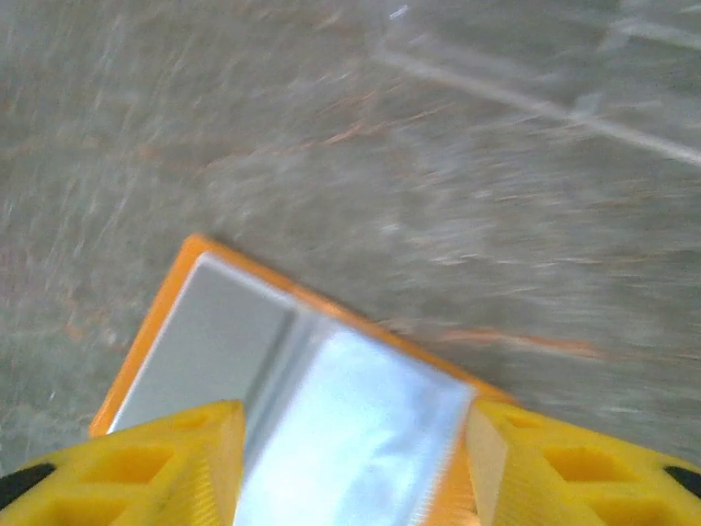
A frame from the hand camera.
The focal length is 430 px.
Question: Compute the depth of the spot at (254,256) in camera coordinates. In cm, please. Use a full sentence.
Answer: The distance between the lens and the spot at (254,256) is 19.8 cm.

Question: camera to the spot at (437,86) longer than camera to the spot at (682,122)?
Answer: yep

Question: Is the camera more than 20 cm away from the light blue card at pixel (360,438)?
Answer: nope

Question: Is the spot at (685,240) in excess of 30 cm from the lens?
Answer: nope

